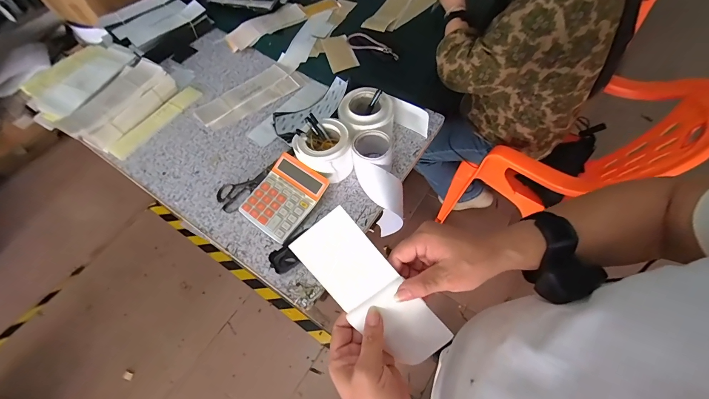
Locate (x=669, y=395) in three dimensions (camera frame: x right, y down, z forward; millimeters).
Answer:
(177, 110, 174)

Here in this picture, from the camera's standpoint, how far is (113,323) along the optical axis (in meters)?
1.275

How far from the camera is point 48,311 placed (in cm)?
131.4

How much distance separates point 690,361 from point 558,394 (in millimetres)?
86

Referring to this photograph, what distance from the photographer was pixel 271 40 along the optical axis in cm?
99.0

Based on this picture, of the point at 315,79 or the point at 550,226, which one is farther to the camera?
the point at 315,79

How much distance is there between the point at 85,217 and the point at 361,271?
1.707 m

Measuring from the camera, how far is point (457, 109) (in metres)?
1.030

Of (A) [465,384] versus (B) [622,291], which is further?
(A) [465,384]

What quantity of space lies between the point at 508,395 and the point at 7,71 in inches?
91.60

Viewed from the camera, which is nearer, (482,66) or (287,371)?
(482,66)

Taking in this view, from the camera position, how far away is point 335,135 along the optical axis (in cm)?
72.6

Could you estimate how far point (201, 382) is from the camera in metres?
1.160

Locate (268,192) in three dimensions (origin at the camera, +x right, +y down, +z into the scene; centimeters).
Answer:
(-19.6, -1.6, 70.7)

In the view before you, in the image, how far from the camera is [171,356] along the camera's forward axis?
1220 mm

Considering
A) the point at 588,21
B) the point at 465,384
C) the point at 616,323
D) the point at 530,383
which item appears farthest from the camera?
the point at 588,21

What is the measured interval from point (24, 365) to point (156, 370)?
0.505 metres

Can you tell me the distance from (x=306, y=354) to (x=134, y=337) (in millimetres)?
705

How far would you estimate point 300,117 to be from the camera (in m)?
0.781

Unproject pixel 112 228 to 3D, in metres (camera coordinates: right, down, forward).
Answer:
(-1.130, 0.134, 1.444)

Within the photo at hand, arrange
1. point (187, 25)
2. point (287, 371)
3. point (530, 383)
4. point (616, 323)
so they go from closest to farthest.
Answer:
point (616, 323)
point (530, 383)
point (187, 25)
point (287, 371)

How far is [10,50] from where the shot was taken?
1487 mm

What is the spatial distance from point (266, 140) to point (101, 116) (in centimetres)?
43.4
